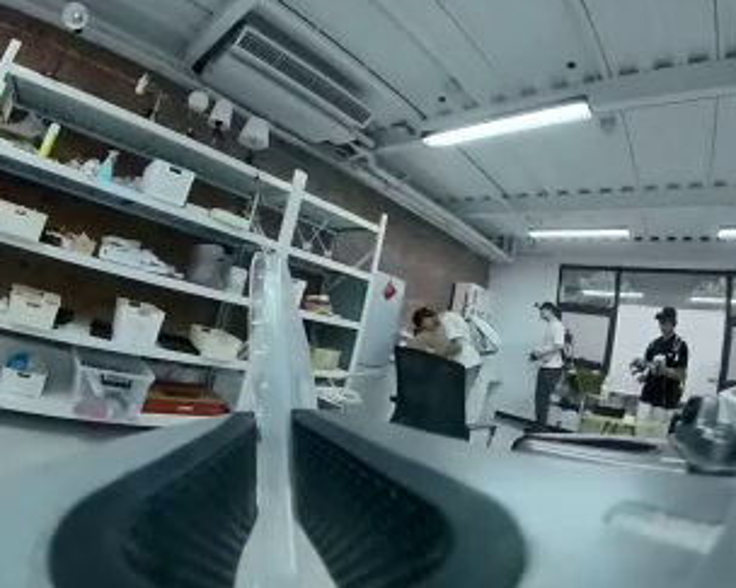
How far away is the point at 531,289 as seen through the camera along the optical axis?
6805 mm

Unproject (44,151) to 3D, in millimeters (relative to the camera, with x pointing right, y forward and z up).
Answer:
(-1813, 1436, 782)

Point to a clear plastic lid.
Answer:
(272, 545)

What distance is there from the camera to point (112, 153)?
1696 mm

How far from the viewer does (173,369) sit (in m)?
2.73

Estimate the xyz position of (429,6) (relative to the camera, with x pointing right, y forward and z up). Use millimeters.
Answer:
(511, 1995, 1826)

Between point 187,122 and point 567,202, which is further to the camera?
point 567,202

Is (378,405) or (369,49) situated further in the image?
(378,405)

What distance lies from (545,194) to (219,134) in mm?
4181

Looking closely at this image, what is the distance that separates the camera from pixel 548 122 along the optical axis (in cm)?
250.4

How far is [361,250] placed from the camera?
4.32 meters

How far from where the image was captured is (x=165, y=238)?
2556 millimetres

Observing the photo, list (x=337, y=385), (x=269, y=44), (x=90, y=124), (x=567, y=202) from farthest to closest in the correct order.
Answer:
(x=567, y=202) → (x=337, y=385) → (x=269, y=44) → (x=90, y=124)

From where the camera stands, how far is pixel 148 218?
7.910 ft

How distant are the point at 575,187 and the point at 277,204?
3.65 m

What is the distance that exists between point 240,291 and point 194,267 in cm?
44.1

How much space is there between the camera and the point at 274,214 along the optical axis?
333.1 centimetres

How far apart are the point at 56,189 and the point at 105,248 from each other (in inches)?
27.12
